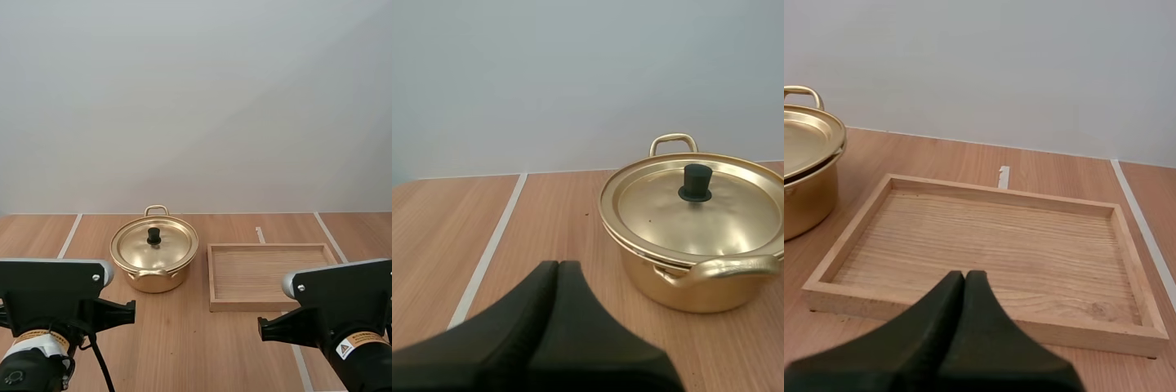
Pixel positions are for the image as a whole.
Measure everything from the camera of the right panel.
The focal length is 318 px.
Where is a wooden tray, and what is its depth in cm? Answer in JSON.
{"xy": [984, 245], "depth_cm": 29.8}
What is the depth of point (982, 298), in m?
0.095
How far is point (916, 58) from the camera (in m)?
0.420
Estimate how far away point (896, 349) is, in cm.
5.8
